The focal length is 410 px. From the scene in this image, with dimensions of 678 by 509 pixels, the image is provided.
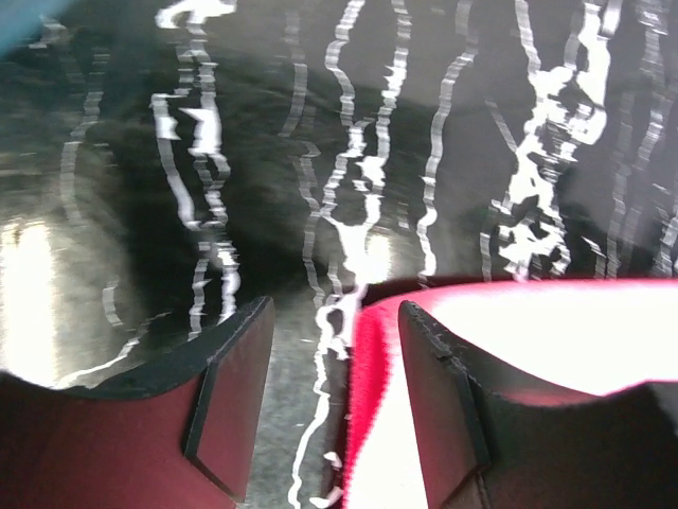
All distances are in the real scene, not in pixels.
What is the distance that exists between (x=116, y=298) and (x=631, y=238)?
0.286 m

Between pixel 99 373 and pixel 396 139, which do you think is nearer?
pixel 99 373

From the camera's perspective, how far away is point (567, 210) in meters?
0.224

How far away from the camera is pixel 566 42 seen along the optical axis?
0.653 ft

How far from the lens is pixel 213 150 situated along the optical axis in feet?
0.459

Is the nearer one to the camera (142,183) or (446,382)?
(446,382)

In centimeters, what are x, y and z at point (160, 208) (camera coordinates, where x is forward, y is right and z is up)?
(13.6, -6.0, 1.7)

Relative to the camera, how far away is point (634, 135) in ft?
0.775

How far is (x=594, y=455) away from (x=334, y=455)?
6.57 inches

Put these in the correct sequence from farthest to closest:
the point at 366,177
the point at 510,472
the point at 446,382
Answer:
the point at 366,177, the point at 446,382, the point at 510,472

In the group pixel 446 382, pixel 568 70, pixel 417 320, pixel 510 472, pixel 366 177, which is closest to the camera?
pixel 510 472

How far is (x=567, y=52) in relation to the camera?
7.90 inches

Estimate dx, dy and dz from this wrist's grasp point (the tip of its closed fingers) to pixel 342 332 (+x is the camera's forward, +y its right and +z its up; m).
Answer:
(0.029, 0.003, -0.013)

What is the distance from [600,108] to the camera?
21.9 cm

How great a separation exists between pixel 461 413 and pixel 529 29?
0.610 ft

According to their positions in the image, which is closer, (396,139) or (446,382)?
(446,382)

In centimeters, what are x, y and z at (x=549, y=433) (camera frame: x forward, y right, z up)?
(4.8, 2.5, -2.1)

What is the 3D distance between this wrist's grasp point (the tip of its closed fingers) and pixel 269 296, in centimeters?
2.8

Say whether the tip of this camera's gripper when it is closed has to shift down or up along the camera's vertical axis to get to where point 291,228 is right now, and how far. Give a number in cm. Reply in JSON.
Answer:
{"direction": "up", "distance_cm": 3.1}

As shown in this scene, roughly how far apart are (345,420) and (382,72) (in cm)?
15.0

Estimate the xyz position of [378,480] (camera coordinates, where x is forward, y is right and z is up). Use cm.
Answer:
(20.0, 1.9, -10.9)

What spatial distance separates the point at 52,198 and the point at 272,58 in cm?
8.3

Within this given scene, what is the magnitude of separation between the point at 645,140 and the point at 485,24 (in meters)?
0.138

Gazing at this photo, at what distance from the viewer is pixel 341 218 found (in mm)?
166

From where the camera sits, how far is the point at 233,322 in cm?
11.3

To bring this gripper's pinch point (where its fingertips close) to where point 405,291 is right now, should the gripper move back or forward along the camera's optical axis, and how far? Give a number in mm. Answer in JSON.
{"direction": "forward", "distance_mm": 39}

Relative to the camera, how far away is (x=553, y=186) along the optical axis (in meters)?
0.216
